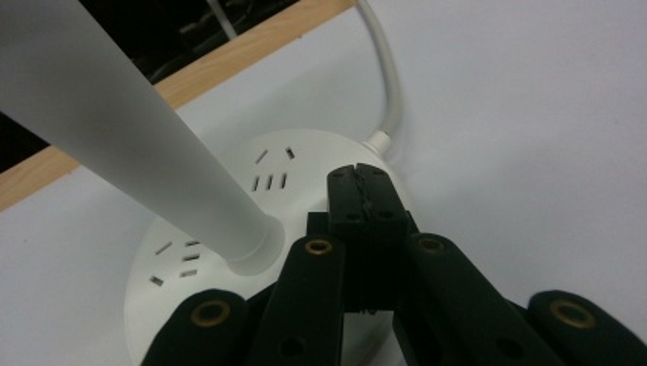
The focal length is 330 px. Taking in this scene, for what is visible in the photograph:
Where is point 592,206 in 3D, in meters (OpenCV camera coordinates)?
(0.101, 0.009, 0.123)

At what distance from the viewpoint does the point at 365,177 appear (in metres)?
0.092

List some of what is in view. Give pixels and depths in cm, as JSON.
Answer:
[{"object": "white stem", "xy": [130, 130], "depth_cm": 6.8}]

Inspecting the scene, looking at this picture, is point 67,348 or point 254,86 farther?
point 254,86

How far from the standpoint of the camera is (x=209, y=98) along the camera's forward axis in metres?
0.249

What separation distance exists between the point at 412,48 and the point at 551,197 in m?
0.122

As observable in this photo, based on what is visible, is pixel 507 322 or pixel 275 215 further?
pixel 275 215

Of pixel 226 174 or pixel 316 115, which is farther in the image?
pixel 316 115

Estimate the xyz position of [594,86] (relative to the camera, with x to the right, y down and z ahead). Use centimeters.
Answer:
(12.4, -4.4, 15.0)

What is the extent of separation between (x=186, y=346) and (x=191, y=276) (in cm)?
8.4

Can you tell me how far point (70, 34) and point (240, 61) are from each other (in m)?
0.230

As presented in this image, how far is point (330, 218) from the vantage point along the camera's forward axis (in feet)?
0.254

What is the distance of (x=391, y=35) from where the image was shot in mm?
219

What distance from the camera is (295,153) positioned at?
0.469 feet

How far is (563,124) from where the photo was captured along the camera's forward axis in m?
0.145

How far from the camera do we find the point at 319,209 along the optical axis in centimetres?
12.3

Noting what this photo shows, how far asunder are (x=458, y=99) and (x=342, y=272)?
0.141 meters

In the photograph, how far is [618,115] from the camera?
139mm
